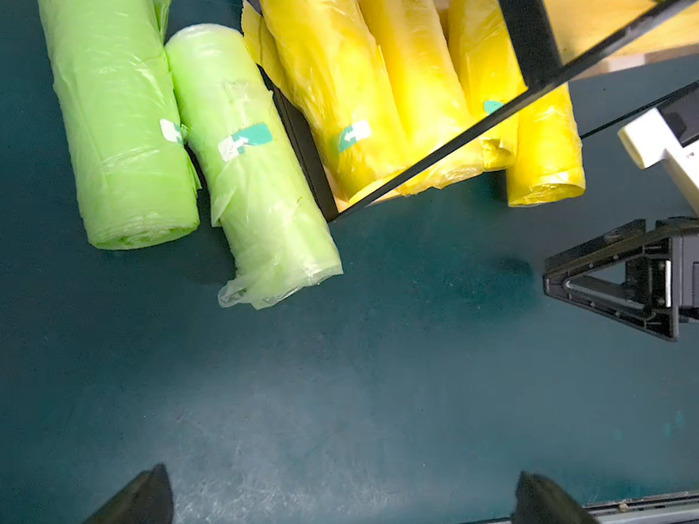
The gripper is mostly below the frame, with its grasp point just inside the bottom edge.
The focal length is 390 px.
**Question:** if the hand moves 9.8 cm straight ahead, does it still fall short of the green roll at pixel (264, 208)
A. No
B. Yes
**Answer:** B

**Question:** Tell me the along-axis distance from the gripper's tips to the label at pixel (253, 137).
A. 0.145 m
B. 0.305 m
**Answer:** A

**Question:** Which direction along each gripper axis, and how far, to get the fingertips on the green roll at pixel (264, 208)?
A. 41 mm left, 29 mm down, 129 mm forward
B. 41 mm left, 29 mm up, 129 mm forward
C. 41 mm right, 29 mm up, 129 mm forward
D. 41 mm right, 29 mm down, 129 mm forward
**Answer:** B

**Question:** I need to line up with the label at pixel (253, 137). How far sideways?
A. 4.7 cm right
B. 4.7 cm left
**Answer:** B

